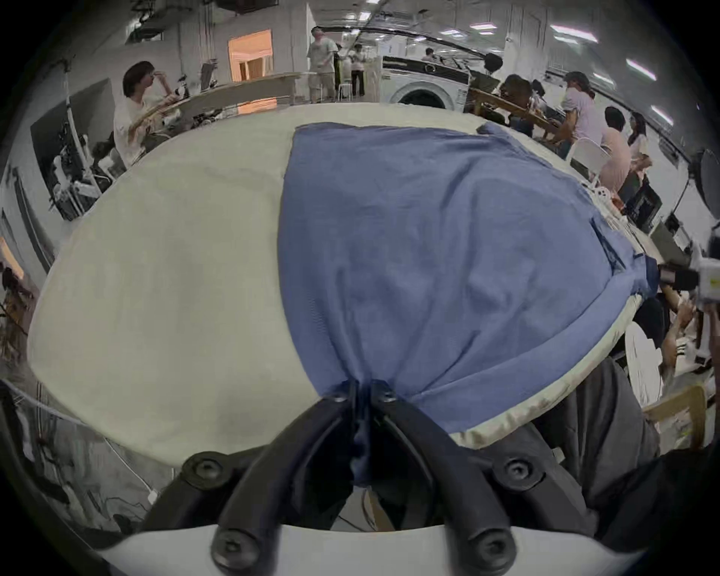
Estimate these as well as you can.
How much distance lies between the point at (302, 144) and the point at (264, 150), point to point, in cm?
6.8cm

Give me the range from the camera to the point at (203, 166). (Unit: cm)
25.4cm

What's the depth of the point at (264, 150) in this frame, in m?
0.273m

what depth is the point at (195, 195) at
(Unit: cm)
20.5cm

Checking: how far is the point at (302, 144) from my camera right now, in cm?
26.4cm

